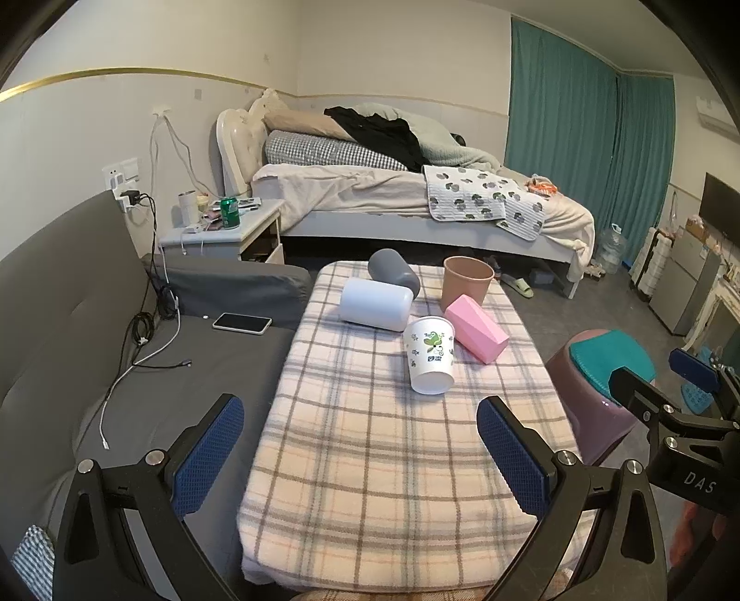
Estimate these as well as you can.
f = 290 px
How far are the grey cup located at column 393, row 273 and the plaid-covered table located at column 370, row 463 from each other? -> About 30.9 centimetres.
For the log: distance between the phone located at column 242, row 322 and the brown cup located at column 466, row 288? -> ~58.6 centimetres
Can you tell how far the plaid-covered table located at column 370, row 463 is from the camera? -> It's about 27.0 centimetres away.
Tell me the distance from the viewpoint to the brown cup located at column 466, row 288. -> It's about 42.8 centimetres away.
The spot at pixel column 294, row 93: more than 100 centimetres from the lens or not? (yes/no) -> yes
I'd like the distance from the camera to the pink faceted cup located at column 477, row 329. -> It's about 37.7 centimetres away.
